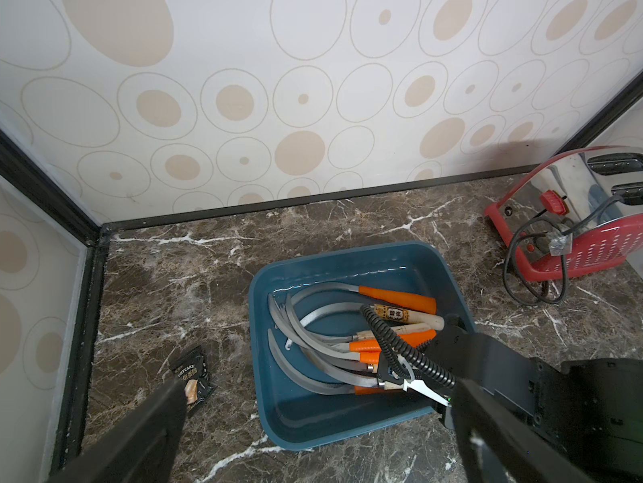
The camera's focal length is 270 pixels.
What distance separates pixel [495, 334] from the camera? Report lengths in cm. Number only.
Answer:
51.3
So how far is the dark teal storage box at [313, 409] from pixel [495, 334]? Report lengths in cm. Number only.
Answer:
36.4
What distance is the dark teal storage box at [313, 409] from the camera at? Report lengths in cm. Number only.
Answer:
41.3
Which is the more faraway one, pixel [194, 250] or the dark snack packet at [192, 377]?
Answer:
pixel [194, 250]
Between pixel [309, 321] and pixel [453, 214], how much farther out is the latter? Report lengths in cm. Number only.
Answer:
17.1
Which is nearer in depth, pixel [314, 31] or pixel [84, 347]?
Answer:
pixel [314, 31]
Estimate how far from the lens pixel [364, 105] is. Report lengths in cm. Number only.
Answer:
49.9
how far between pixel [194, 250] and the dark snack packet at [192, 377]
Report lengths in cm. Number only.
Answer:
22.0
